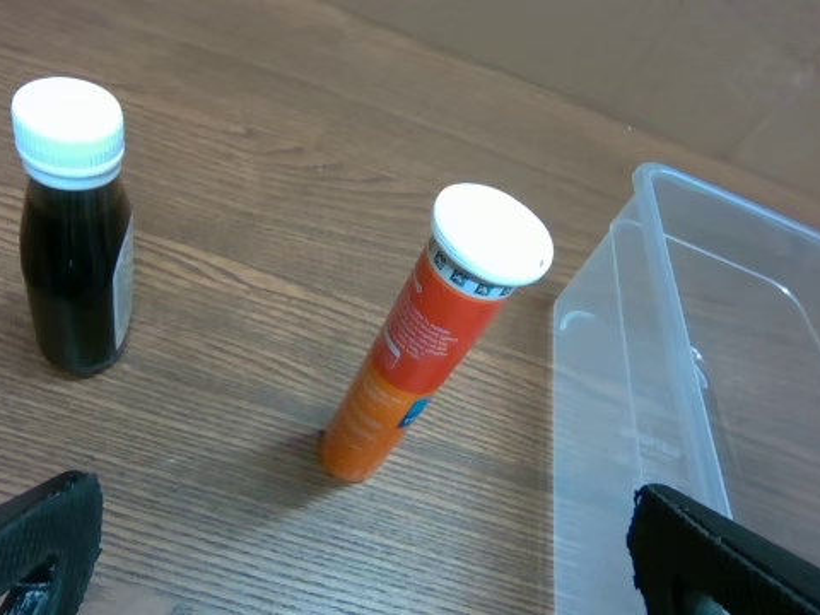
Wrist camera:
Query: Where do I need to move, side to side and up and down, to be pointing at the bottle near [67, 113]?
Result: 8.5 cm to the left; 5.3 cm up.
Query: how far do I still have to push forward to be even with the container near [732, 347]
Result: 24.0 cm.
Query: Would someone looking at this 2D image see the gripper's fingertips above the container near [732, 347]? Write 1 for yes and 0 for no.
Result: 0.
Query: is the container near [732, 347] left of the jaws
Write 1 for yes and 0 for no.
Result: 0
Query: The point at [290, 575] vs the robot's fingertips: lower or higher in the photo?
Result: Lower.
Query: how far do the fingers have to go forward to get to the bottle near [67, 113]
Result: 9.6 cm.
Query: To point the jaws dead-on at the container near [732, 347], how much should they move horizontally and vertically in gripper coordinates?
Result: 23.9 cm to the right; 10.7 cm down.
